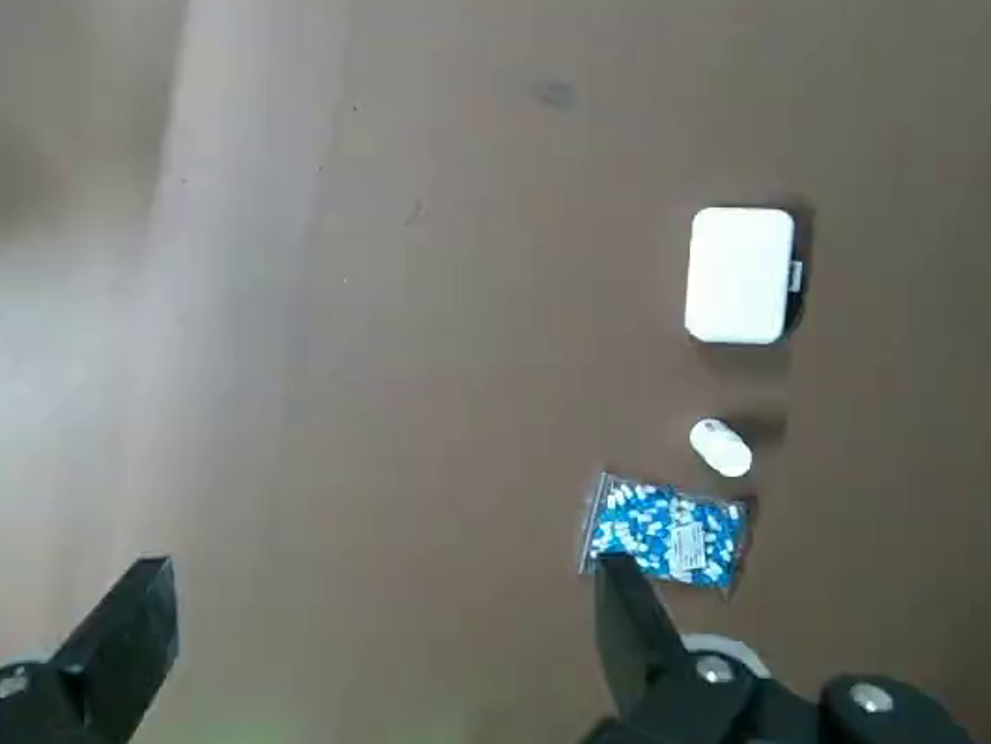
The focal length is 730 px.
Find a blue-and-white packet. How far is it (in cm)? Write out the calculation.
Position in the image: (681, 535)
Endpoints: (586, 521), (747, 542)
Size in pixels = √((747 − 586)² + (542 − 521)²) = 162 px
Physical size ≈ 14.5 cm
Depth = focal length × physical size ÷ size in pixels = 730 × 14.5 ÷ 162 = 65.3 cm
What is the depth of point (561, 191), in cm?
59.9
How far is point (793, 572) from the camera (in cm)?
64.7
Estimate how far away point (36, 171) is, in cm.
60.1
